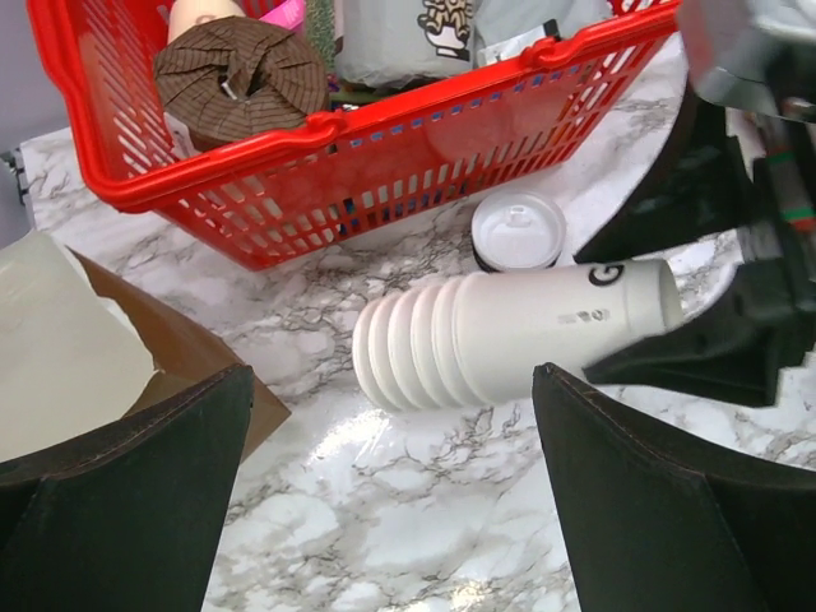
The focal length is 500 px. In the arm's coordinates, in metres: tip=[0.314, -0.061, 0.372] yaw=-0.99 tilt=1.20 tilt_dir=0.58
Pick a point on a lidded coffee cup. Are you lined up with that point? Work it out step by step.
Lidded coffee cup: pixel (518, 232)
Going straight down, the gripper lands at: (405, 447)
Offset right in the picture ≈ 0.114 m
Offset up in the picture ≈ 0.209 m
Picture right, in the arm's axes = (cos(yaw), sin(yaw)) = (cos(-0.99), sin(-0.99)) = (0.549, -0.836)
Picture up, in the arm's axes = (-sin(yaw), cos(yaw)) = (0.836, 0.549)
Move = offset right × picture right + offset up × picture up = 0.114 × (0.549, -0.836) + 0.209 × (0.836, 0.549) = (0.237, 0.019) m
New position = tip + move = (0.314, -0.061) + (0.237, 0.019) = (0.551, -0.042) m
Distance to move = √(0.237² + 0.019²) = 0.238 m
Lined up (within 0.02 m)? 0.238 ≥ 0.02, so no
